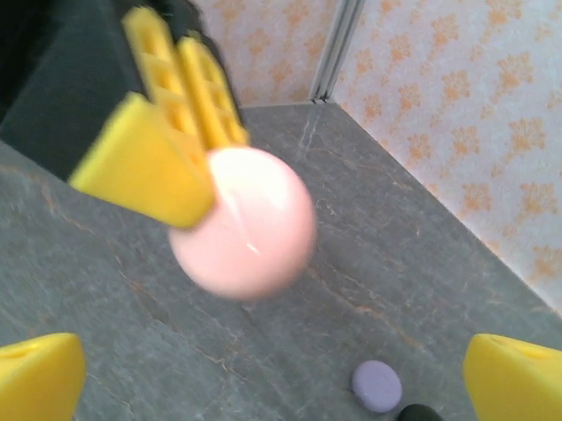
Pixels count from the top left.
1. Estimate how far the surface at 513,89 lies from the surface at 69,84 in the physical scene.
Around 0.625 meters.
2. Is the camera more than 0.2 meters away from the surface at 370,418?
Yes.
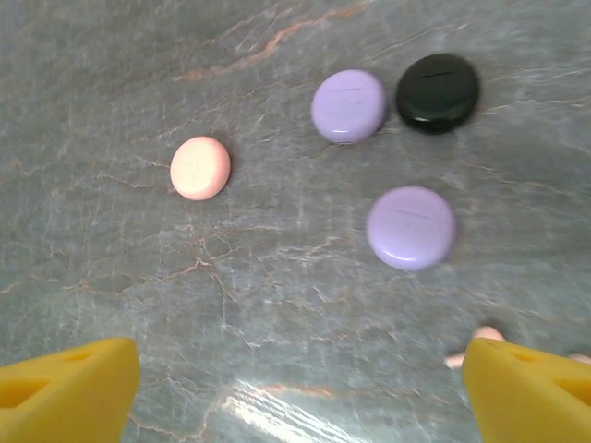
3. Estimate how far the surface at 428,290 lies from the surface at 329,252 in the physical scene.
Around 0.065 meters.
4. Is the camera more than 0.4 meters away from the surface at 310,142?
No.
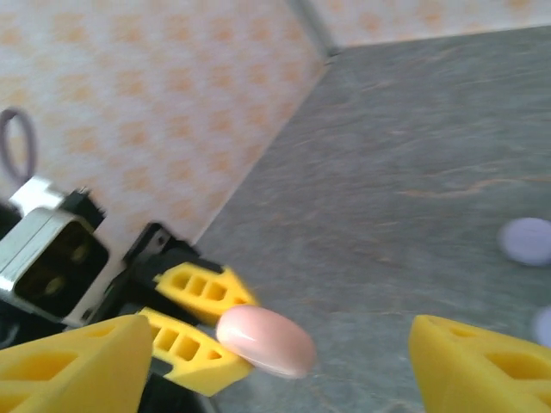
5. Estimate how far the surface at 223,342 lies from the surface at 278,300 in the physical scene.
Around 0.349 meters.
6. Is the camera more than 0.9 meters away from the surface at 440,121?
No.
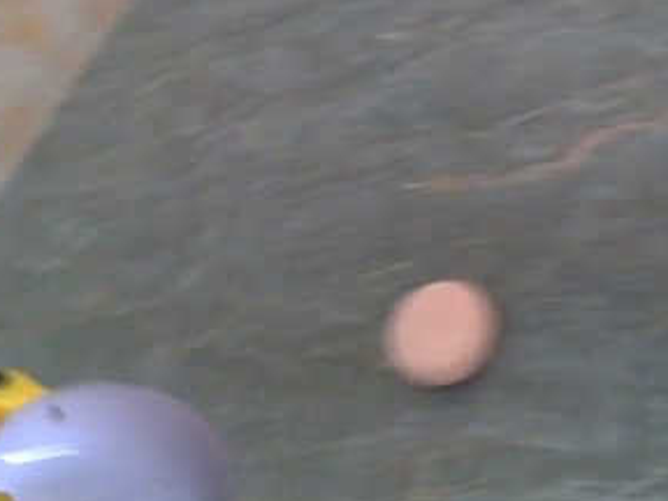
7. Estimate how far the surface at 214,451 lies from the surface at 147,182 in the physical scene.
Around 0.444 meters.
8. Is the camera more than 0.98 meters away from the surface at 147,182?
No.
